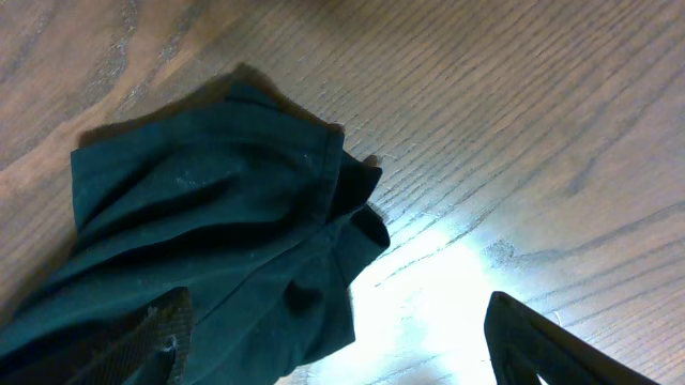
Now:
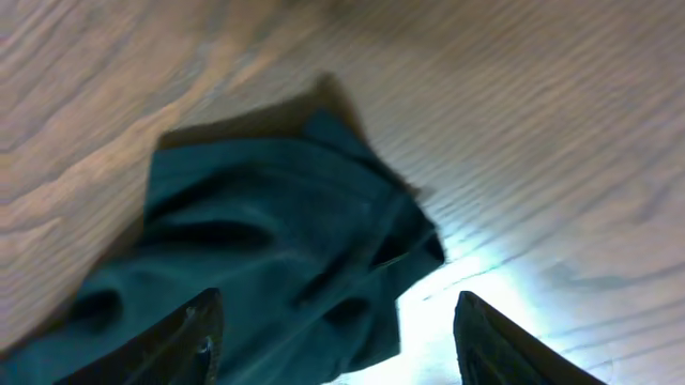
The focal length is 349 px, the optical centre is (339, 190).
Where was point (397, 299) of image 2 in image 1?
[348, 288]
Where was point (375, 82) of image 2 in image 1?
[303, 71]
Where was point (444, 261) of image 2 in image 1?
[389, 247]
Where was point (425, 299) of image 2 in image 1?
[376, 286]
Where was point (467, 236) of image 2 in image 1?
[410, 221]
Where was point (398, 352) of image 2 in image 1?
[353, 339]
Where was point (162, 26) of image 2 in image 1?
[74, 22]
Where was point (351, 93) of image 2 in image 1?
[280, 83]
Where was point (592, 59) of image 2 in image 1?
[513, 37]
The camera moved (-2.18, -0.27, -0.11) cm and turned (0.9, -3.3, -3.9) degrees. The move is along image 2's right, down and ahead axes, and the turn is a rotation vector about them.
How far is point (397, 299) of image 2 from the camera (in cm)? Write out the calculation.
In image 1: (348, 288)
Lens distortion: small
With the camera's turn undone = (348, 288) rotated by (-0.9, 3.3, 3.9) degrees = (361, 295)
Disparity in x = 361 - 397 = -36 px
Pixels from centre = 361 - 339 = 22 px
Depth = (focal length · move right - pixels from centre · move ahead) / disparity = (349 · (-2.18) - 22 · (-0.11)) / (-36) = (-760.82 - (-2.42)) / (-36) = -758.4 / (-36) = 21.1 cm
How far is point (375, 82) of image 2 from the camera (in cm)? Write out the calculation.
In image 1: (303, 71)
Lens distortion: small
With the camera's turn undone = (303, 71) rotated by (-0.9, 3.3, 3.9) degrees = (331, 76)
Disparity in x = 331 - 375 = -44 px
Pixels from centre = 331 - 339 = -8 px
Depth = (focal length · move right - pixels from centre · move ahead) / disparity = (349 · (-2.18) - (-8) · (-0.11)) / (-44) = (-760.82 - 0.88) / (-44) = -761.7 / (-44) = 17.3 cm
